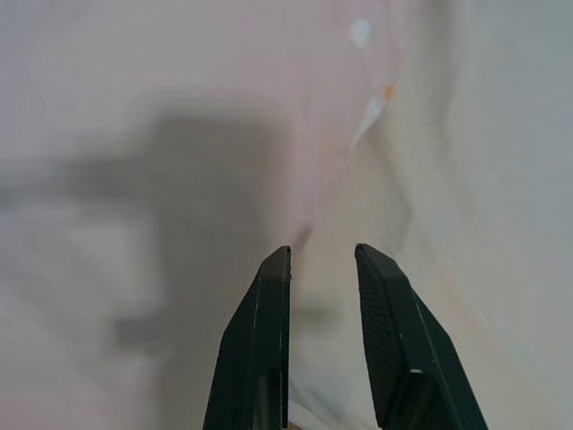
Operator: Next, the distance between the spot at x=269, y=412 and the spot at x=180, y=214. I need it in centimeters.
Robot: It's about 7.7 cm.
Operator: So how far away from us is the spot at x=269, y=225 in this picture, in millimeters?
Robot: Depth: 143 mm.
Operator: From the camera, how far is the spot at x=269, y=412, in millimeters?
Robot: I'd estimate 67 mm.
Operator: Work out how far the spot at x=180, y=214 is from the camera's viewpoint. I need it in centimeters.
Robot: Approximately 12.6 cm.
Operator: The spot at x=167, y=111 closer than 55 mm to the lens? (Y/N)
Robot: N
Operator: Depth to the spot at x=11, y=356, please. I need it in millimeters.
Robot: 113 mm, roughly.
